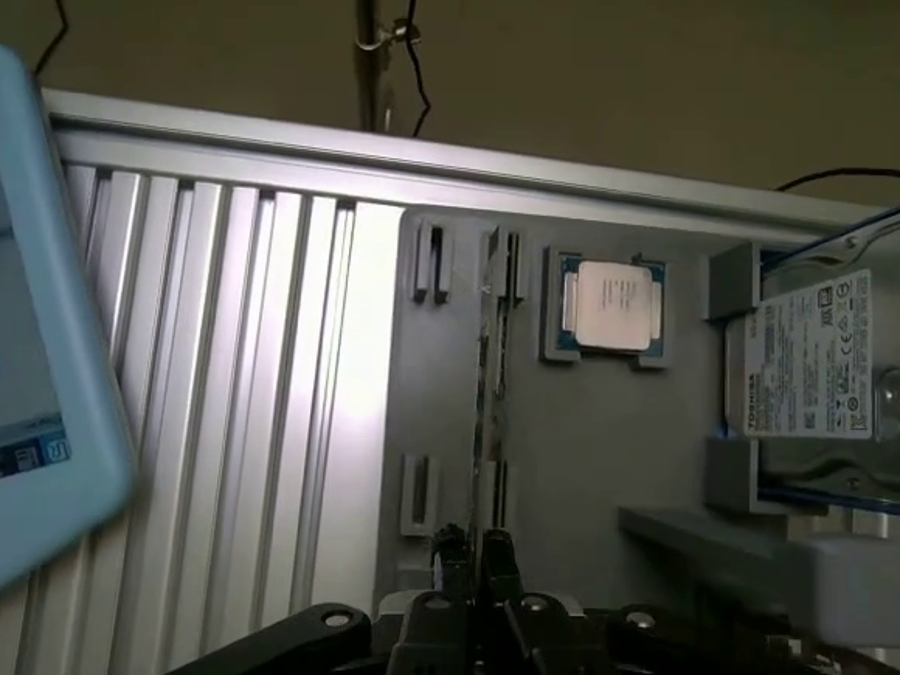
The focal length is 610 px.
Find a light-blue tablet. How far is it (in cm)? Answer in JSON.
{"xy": [30, 466], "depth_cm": 24.8}
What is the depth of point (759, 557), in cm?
18.9
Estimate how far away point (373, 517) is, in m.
0.29
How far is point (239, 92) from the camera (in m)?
1.14
